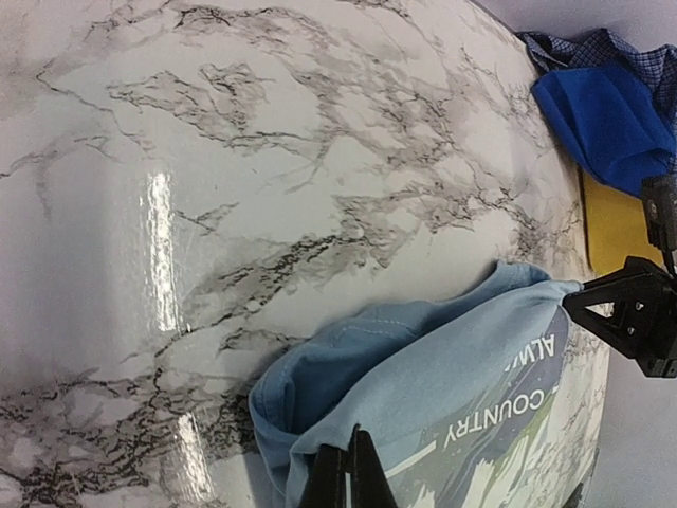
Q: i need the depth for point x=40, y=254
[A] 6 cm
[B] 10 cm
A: B
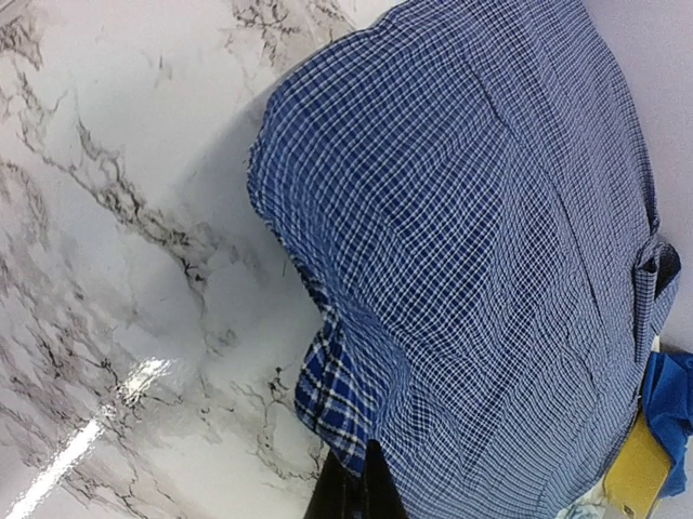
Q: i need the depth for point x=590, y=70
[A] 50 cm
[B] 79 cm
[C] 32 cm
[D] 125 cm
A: C
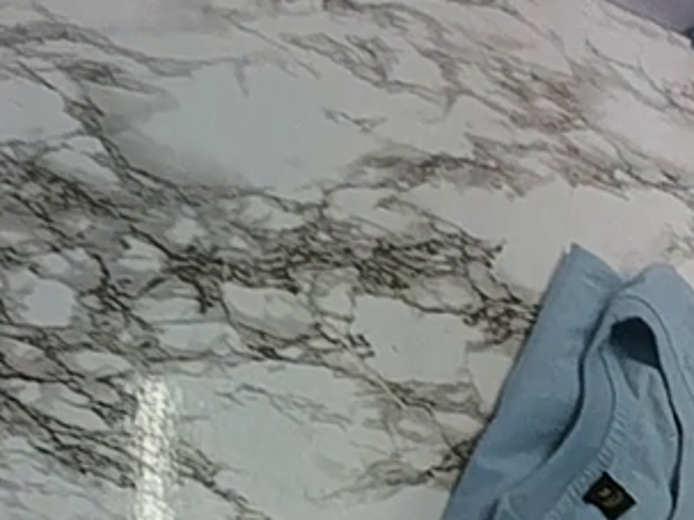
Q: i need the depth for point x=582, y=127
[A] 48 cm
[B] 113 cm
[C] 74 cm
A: A
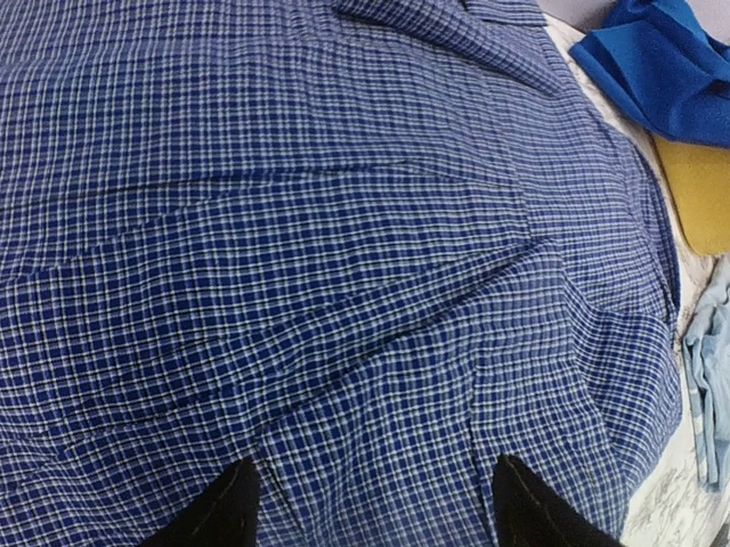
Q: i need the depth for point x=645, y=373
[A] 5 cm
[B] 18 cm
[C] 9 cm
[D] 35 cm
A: B
